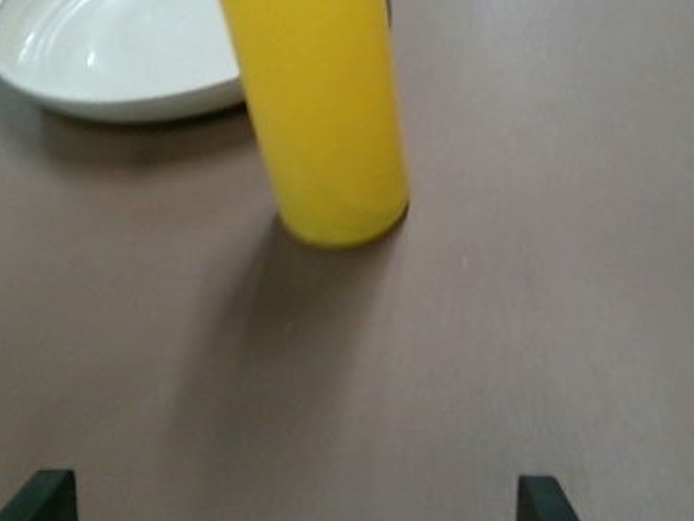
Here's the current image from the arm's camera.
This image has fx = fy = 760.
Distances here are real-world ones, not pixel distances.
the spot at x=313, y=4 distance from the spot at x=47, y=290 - 0.142m
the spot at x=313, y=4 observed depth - 0.180m
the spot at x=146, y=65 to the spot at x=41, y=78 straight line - 0.045m
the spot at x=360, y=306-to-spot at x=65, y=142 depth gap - 0.081m
